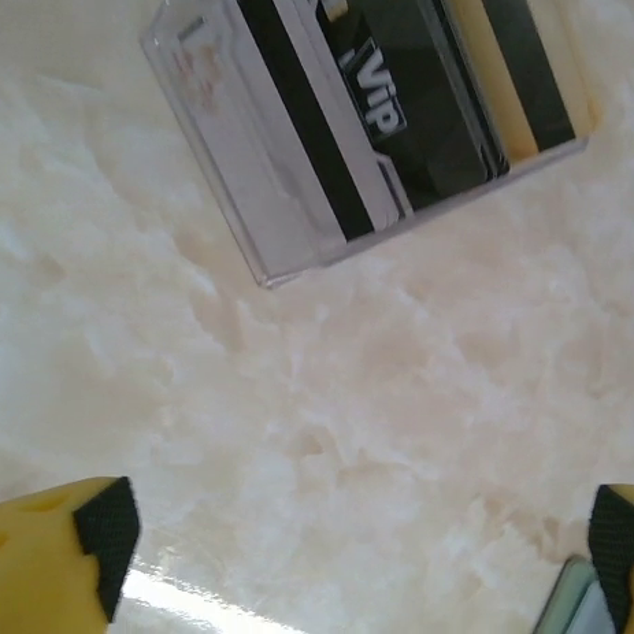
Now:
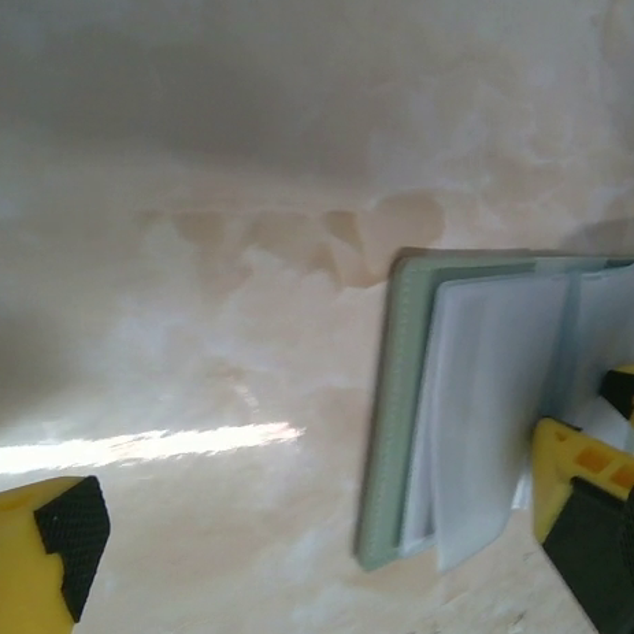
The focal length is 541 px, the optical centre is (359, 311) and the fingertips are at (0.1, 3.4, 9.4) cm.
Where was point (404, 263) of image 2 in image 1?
[573, 563]
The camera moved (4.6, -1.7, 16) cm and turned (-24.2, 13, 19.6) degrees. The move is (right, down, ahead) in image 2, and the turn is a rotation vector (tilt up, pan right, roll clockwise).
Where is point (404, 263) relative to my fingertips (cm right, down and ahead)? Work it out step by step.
Match in image 1: (573, 563)
Lens distortion: too large to triangulate
Estimated depth ≈ 15.1 cm
Right of the camera = (x − centre x) × depth ÷ focal length = (404 − 359) × 15.1 ÷ 541 = 1.3 cm
Down from the camera = (y − centre y) × depth ÷ focal length = (263 − 311) × 15.1 ÷ 541 = -1.3 cm
From the fingertips = (right, down, depth) − fingertips = (1.3, -1.3, 15.1) − (0.1, 3.4, 9.4) = (1.2, -4.7, 5.7) cm
Between the fingers? no
